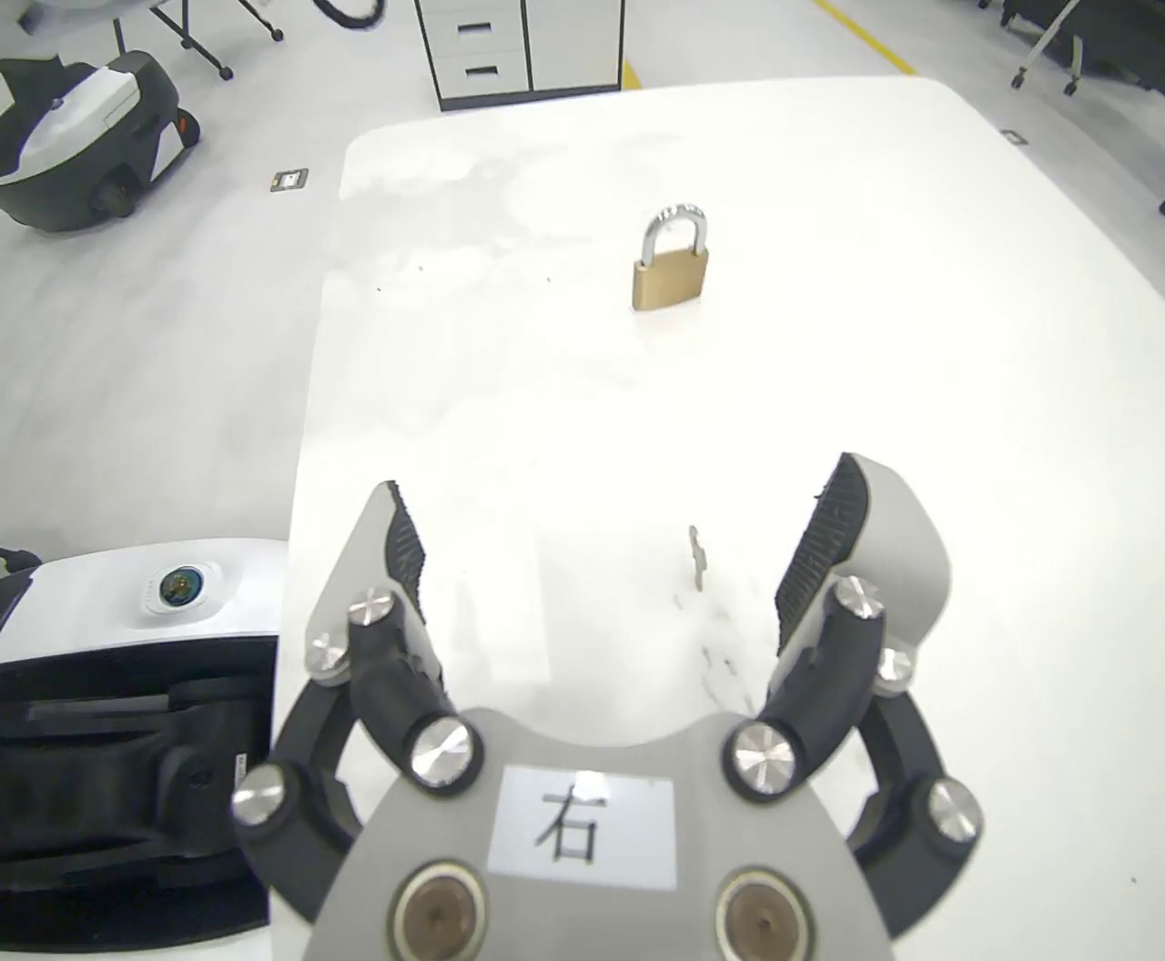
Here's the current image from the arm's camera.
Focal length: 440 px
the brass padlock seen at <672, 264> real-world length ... 2.3 inches
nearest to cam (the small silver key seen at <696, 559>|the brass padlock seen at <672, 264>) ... The small silver key
